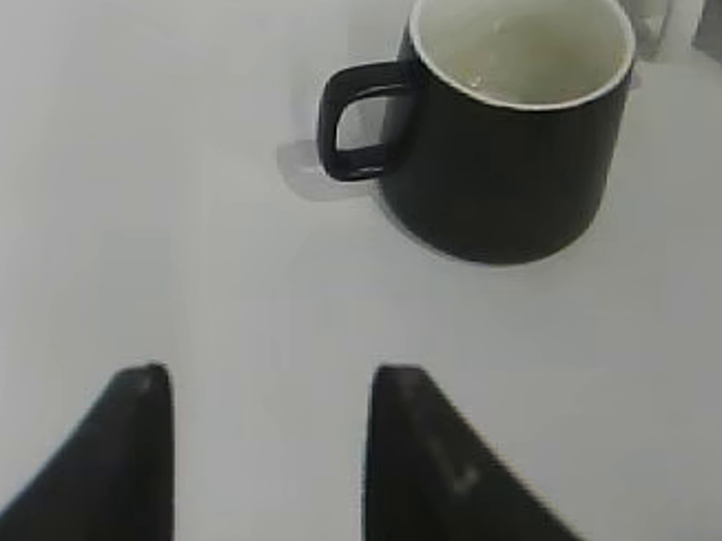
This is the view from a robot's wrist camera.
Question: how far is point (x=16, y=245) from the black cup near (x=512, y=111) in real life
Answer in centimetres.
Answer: I get 19.9 centimetres.

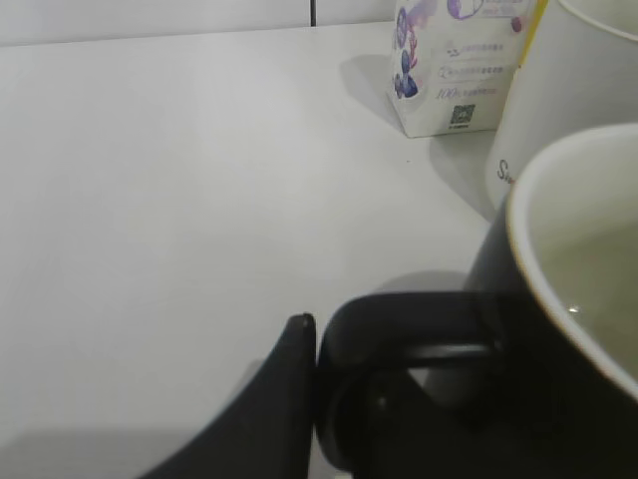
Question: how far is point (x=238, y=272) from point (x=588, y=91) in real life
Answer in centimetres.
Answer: I get 13.7 centimetres.

